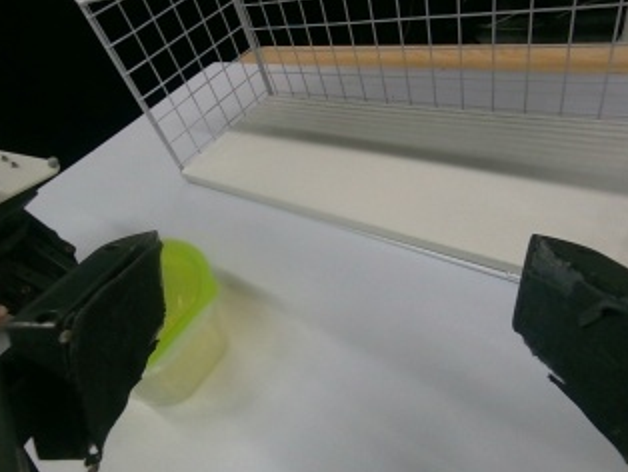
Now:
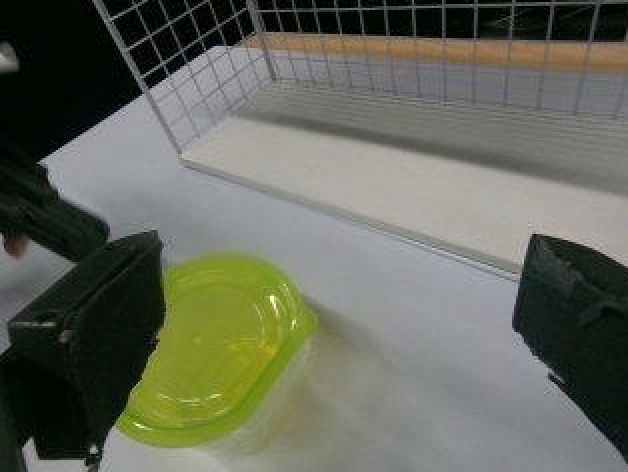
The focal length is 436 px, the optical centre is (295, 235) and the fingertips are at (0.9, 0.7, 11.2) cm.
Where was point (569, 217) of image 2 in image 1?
[557, 215]
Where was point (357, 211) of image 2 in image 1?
[353, 218]
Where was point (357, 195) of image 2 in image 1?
[353, 202]
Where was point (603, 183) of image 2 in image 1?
[588, 180]
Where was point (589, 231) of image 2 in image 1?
[576, 228]
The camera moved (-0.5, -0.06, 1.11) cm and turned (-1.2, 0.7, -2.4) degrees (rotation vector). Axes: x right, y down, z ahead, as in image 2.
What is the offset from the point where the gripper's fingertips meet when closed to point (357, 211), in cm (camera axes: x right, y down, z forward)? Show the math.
Match in image 1: (353, 218)
Lens distortion: small
Without the rotation = (353, 218) rotated by (1.2, -0.7, 2.4) degrees = (348, 211)
Parallax in x = 348 − 357 = -9 px, too small to triangulate
Depth by eye ≈ 31.6 cm
Right of the camera = (x − centre x) × depth ÷ focal length = (357 − 295) × 31.6 ÷ 436 = 4.5 cm
Down from the camera = (y − centre y) × depth ÷ focal length = (211 − 235) × 31.6 ÷ 436 = -1.7 cm
Offset = (right, down, depth) − fingertips = (4.5, -1.7, 31.6) − (0.9, 0.7, 11.2) = (3.6, -2.4, 20.4) cm
Between the fingers? no
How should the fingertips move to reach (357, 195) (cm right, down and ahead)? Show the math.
Match in image 1: (353, 202)
Lens distortion: small
Without the rotation = (353, 202) rotated by (1.2, -0.7, 2.4) degrees = (349, 195)
Parallax in x = 349 − 357 = -8 px, too small to triangulate
Depth by eye ≈ 32.7 cm
Right of the camera = (x − centre x) × depth ÷ focal length = (357 − 295) × 32.7 ÷ 436 = 4.7 cm
Down from the camera = (y − centre y) × depth ÷ focal length = (195 − 235) × 32.7 ÷ 436 = -3.0 cm
Offset = (right, down, depth) − fingertips = (4.7, -3.0, 32.7) − (0.9, 0.7, 11.2) = (3.8, -3.7, 21.5) cm
Between the fingers? no
